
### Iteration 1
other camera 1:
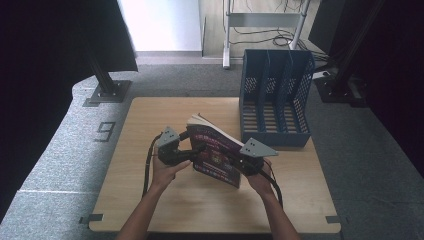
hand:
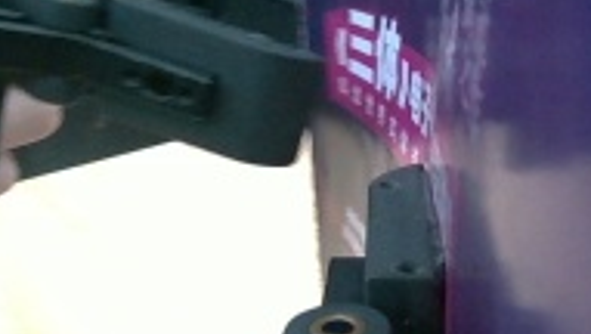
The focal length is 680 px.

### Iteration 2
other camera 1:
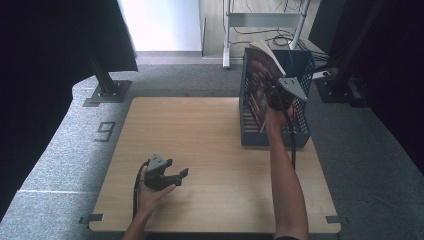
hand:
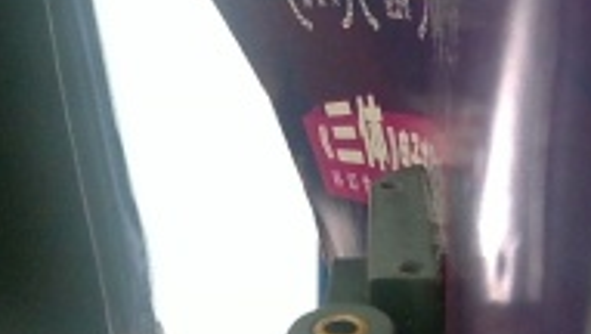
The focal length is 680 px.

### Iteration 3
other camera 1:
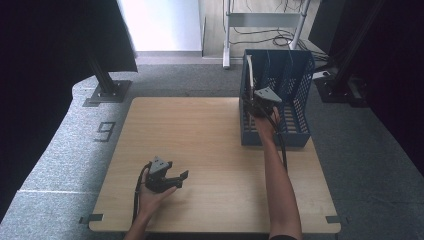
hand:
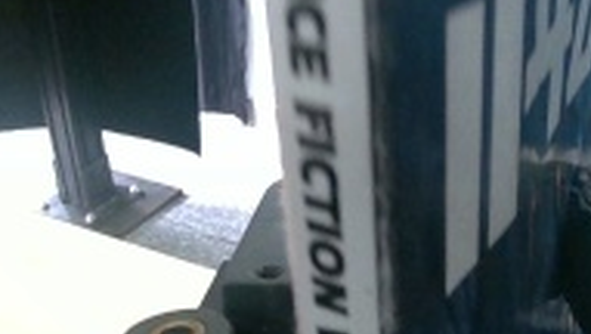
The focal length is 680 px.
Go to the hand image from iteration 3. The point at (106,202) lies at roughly 1641 millimetres from the camera.
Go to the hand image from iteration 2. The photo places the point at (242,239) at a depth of 1828 millimetres.
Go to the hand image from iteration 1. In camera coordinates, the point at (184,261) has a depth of 420 millimetres.
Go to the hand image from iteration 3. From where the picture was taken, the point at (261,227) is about 85 millimetres away.
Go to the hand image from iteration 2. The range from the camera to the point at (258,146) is 1748 millimetres.
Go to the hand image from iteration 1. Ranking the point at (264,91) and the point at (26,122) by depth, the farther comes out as the point at (26,122).
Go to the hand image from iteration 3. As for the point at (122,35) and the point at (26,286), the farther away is the point at (122,35).
